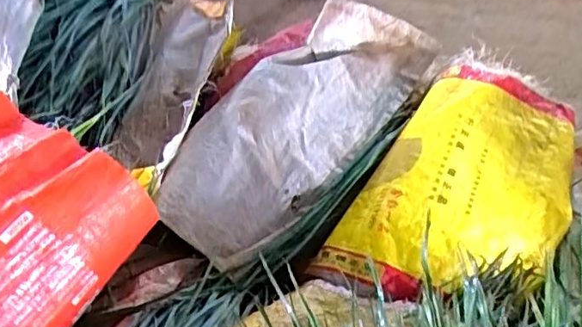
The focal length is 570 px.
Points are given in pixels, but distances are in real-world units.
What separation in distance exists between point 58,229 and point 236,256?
0.788 feet

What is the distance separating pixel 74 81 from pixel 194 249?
0.41 m

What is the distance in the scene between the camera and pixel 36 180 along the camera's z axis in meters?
0.60

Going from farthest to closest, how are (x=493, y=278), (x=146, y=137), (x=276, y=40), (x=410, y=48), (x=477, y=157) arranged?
(x=276, y=40) → (x=410, y=48) → (x=146, y=137) → (x=477, y=157) → (x=493, y=278)

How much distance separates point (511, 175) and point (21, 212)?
65.0 centimetres

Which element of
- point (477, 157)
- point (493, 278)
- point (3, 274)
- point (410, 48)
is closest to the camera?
point (3, 274)

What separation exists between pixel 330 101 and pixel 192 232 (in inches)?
13.78

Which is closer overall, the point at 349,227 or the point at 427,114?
the point at 349,227

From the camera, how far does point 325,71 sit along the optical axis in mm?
1020

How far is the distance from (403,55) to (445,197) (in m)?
0.38

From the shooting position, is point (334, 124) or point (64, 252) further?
point (334, 124)

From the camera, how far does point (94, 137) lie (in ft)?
2.83

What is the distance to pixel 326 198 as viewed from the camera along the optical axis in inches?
32.68

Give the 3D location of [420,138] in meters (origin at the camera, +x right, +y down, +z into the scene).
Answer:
(0.195, -0.037, 0.867)

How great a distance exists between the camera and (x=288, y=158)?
2.753ft

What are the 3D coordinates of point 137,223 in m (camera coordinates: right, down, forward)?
(-0.171, 0.066, 0.635)

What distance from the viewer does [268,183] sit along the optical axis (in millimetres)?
827

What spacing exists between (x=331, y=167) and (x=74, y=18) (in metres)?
0.59

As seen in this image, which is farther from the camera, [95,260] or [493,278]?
[493,278]

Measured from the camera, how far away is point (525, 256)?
778 millimetres

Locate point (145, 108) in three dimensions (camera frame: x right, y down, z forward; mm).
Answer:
(-227, -85, 895)

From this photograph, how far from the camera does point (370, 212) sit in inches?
30.91

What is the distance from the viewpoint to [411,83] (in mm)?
1018
